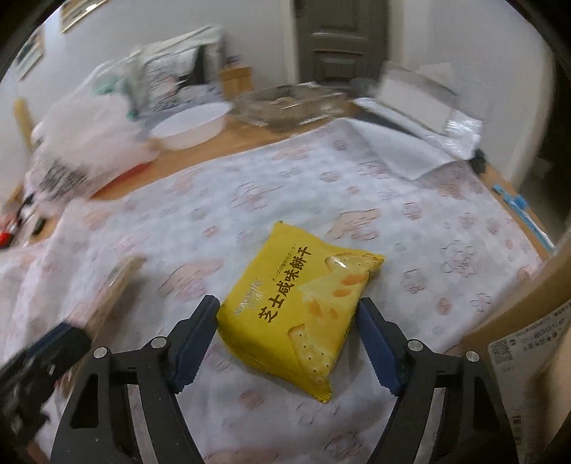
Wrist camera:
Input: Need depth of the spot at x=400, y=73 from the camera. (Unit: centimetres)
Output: 17.6 centimetres
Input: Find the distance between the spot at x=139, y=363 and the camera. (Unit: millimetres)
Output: 58 millimetres
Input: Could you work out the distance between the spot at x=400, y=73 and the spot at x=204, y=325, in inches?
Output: 12.3 inches
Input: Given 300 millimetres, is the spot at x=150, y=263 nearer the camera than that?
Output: yes
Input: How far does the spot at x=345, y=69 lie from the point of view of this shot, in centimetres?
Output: 139.4 centimetres
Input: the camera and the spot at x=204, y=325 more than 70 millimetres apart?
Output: yes
